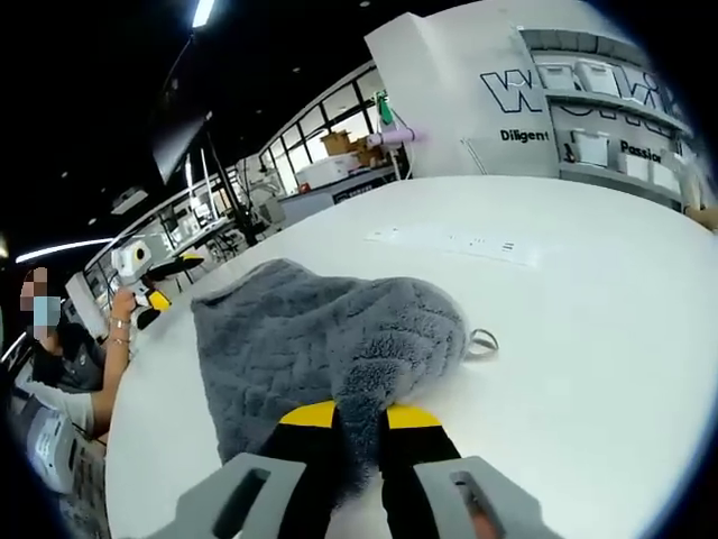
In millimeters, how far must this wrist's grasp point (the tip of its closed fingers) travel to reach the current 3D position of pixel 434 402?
38

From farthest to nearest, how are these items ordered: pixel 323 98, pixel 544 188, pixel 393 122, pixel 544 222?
pixel 323 98 → pixel 393 122 → pixel 544 188 → pixel 544 222

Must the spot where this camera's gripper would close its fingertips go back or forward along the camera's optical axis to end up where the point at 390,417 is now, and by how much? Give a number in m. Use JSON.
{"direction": "back", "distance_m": 0.042}

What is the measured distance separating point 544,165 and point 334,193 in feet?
6.736

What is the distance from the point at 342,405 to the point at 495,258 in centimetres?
23.8

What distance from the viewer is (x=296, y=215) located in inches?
98.69

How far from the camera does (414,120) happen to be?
1.969 meters

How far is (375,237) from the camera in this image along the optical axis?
1.350ft

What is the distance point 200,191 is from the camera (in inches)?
182.40

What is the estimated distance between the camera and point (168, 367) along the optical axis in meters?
0.245

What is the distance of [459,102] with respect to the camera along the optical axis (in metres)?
1.609

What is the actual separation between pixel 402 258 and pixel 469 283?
10.9cm

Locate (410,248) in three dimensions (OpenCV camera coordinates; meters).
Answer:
(0.070, -0.057, 0.330)

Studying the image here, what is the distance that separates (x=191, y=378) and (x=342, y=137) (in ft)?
9.104

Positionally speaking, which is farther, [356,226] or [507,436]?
[356,226]

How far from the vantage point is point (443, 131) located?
186.7 cm

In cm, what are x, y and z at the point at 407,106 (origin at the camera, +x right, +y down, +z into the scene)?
(49.2, -191.6, 190.6)

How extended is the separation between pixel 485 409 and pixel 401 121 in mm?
2496

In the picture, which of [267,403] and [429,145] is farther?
[429,145]

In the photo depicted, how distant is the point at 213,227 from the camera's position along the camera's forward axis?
59.1 centimetres

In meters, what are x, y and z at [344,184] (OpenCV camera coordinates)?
(-0.150, -0.974, 2.069)

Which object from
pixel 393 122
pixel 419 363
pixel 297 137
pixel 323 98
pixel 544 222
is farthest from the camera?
pixel 297 137

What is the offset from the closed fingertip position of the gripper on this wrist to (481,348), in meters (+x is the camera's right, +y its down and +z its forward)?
(0.076, -0.012, 0.024)

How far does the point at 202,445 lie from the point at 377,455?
0.531 feet

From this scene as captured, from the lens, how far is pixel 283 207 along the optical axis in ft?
8.526

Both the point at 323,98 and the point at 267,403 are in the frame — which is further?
the point at 323,98

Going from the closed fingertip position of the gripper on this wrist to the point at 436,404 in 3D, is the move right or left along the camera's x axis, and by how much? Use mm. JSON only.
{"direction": "right", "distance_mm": 36}
